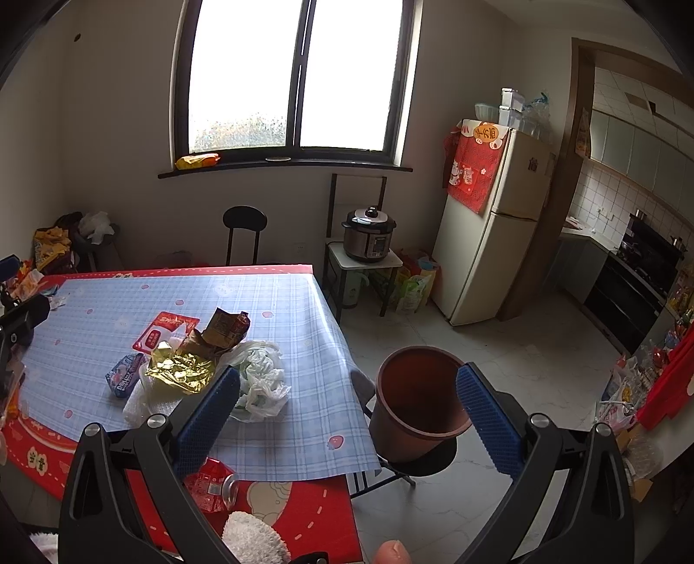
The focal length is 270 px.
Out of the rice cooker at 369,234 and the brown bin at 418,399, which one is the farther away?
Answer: The rice cooker is more distant.
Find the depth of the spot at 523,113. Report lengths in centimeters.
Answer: It's about 101 centimeters away.
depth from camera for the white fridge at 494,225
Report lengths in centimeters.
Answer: Roughly 132 centimeters.
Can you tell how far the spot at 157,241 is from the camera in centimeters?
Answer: About 136 centimeters from the camera.
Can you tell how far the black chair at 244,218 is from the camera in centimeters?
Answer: 119 centimeters from the camera.
